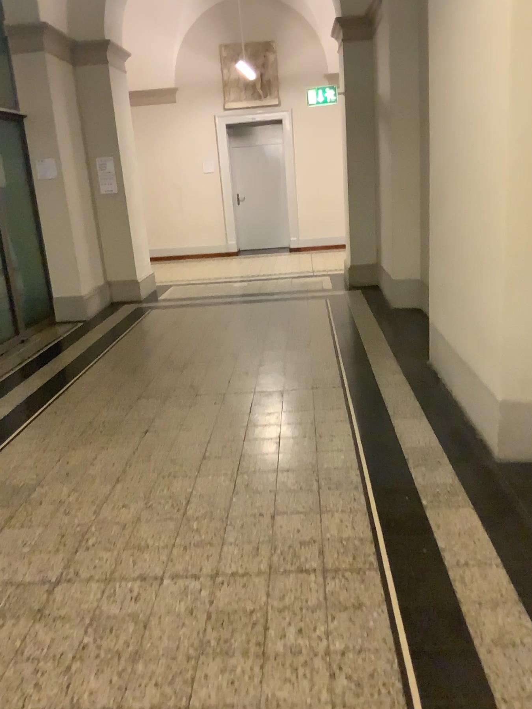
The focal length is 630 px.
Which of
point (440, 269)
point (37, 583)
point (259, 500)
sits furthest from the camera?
point (440, 269)

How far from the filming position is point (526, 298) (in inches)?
108

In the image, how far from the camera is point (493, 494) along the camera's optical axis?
109 inches

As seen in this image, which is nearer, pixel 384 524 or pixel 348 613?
pixel 348 613

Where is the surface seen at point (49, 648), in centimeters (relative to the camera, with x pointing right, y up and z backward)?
(-70, -95, -207)

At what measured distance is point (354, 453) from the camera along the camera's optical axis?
129 inches

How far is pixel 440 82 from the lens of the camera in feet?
12.3

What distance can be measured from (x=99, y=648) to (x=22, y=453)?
71.6 inches

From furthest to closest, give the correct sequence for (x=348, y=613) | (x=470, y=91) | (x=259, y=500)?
1. (x=470, y=91)
2. (x=259, y=500)
3. (x=348, y=613)

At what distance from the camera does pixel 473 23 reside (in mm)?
2953

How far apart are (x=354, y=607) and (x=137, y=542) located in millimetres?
961

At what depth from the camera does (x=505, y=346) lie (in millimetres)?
2917

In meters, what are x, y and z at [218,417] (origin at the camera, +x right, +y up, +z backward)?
(-0.29, -0.39, -3.90)

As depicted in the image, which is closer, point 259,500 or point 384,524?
point 384,524

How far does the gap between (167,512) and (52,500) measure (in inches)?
24.1

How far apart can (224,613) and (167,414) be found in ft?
6.51

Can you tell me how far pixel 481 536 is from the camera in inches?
97.1

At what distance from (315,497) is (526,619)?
41.3 inches

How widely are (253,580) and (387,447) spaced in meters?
1.25

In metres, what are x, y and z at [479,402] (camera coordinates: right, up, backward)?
(1.15, -0.26, -3.39)

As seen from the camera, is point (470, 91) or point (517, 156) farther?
point (470, 91)

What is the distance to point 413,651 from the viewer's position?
6.30ft

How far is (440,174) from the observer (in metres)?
3.92
